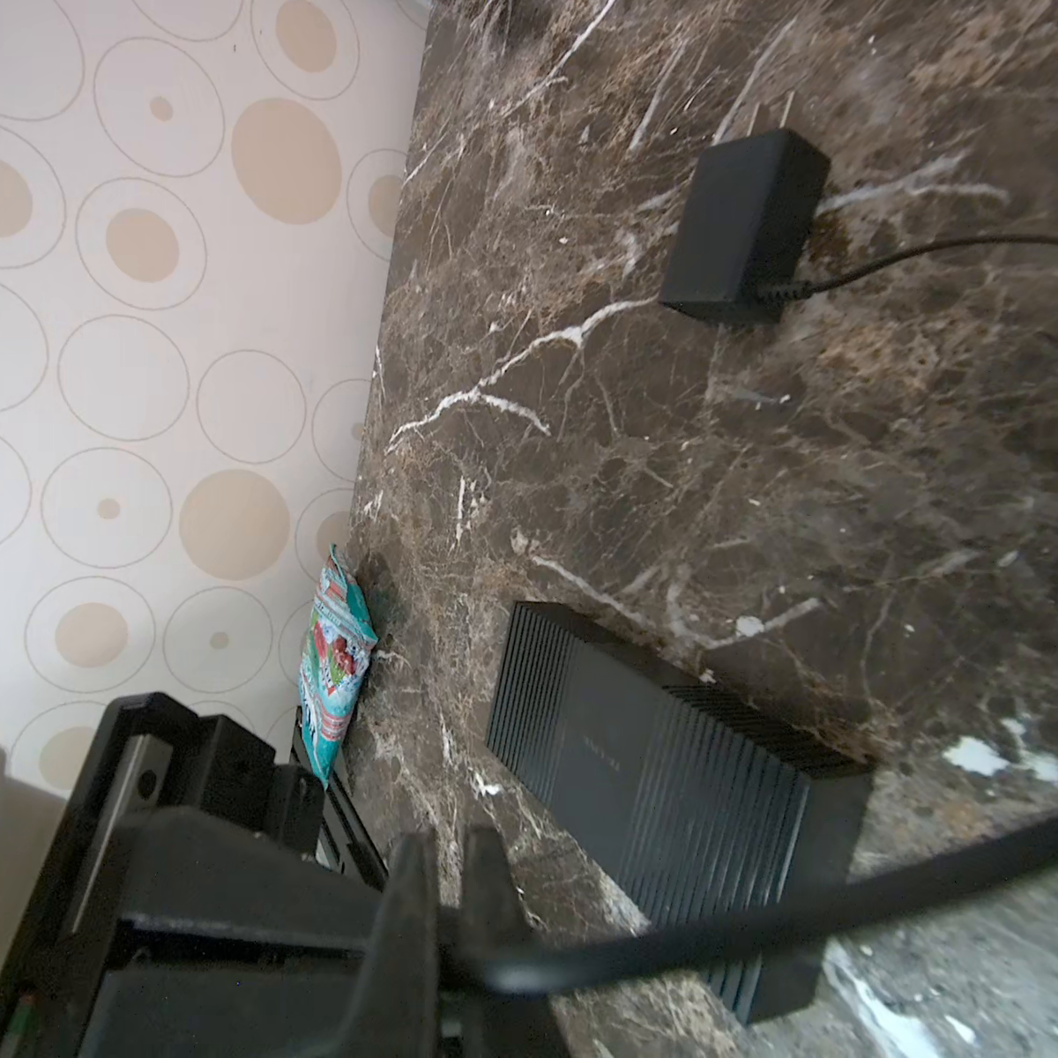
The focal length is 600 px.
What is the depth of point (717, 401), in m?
0.216
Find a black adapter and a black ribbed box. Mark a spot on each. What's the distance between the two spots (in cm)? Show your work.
Black adapter: at (757, 182), depth ≈ 18.2 cm
Black ribbed box: at (704, 799), depth ≈ 17.1 cm
Difference in the image plane ≈ 17.3 cm
Depth difference = 18.2 − 17.1 = 1.1 cm
Distance = √(difference in the image plane² + depth difference²) = √(17.3² + 1.1²) = 17.3 cm
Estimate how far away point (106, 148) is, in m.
0.510
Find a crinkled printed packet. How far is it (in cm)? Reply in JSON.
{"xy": [340, 641], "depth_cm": 47.1}
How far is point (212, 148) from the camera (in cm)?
54.6
